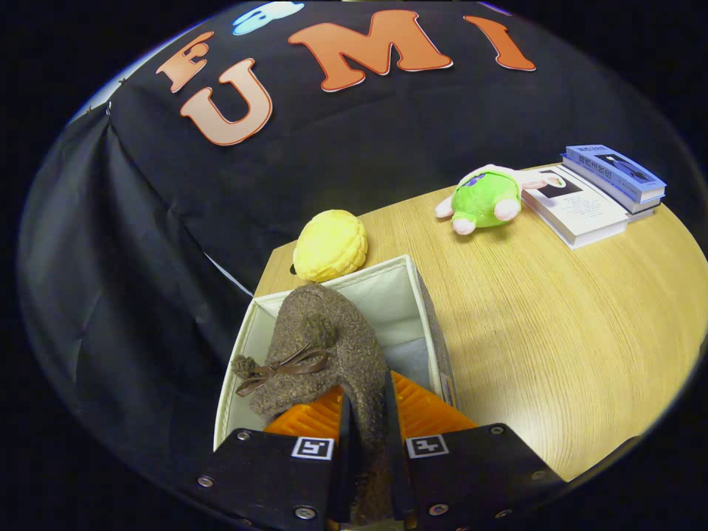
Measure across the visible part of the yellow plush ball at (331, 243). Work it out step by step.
Physical size ≈ 15.1 cm
Edge pixels: (293, 256), (365, 232)
Apparent size = sqrt((365 - 293)^2 + (256 - 232)^2) = 76 px
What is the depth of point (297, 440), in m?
0.064
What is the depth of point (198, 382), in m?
0.607
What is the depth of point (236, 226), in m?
0.790
